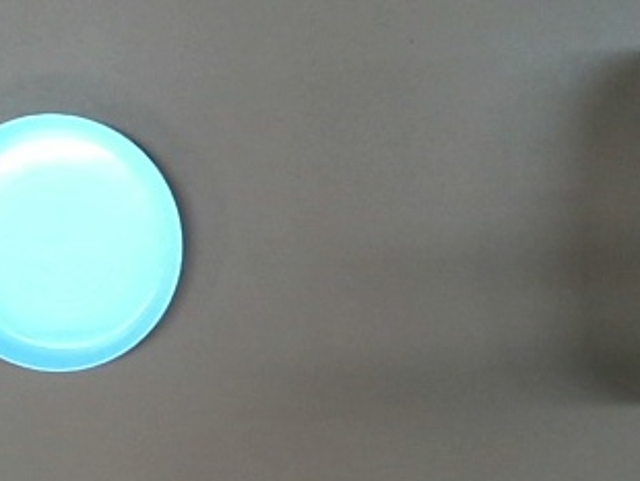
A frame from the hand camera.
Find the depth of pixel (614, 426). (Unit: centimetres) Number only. 63.3
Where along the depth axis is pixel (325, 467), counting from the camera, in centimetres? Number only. 61.0
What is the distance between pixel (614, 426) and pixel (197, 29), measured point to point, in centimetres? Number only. 42.7
